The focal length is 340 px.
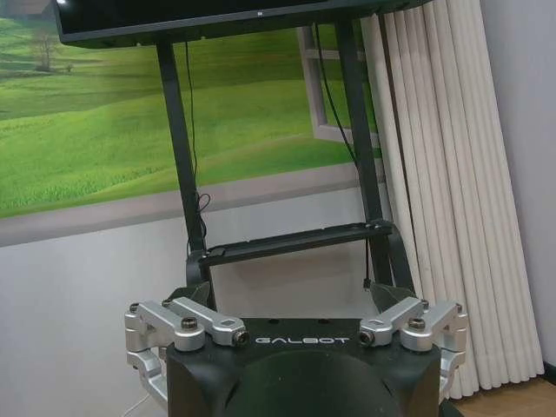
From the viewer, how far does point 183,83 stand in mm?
1056

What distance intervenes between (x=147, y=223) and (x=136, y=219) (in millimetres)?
34

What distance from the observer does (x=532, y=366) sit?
1045 millimetres

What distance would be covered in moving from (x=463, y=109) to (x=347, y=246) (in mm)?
549

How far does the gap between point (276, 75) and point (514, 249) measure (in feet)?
3.032

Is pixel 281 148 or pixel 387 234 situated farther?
pixel 281 148

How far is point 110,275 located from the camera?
105.5 centimetres

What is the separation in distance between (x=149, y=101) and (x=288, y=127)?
0.443 metres

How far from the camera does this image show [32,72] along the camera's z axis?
1.017 meters

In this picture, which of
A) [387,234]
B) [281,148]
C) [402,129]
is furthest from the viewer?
[281,148]

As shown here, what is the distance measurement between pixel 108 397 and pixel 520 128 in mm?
1509

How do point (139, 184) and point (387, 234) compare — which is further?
point (139, 184)

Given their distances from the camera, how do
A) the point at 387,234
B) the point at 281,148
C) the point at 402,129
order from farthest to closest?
1. the point at 281,148
2. the point at 402,129
3. the point at 387,234

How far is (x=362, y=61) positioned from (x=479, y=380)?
1.066m

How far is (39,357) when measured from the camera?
3.401 ft

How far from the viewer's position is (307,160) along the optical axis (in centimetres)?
111.5

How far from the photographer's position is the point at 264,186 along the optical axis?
1.101 metres

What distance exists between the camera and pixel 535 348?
41.38 inches

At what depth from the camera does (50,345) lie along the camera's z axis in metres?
1.040

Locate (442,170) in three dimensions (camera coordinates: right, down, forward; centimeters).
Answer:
(50.9, -12.2, 101.7)

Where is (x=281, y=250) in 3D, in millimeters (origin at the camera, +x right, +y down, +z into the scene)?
(18, 93, 808)

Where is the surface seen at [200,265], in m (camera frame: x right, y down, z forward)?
(-0.183, 0.135, 0.852)
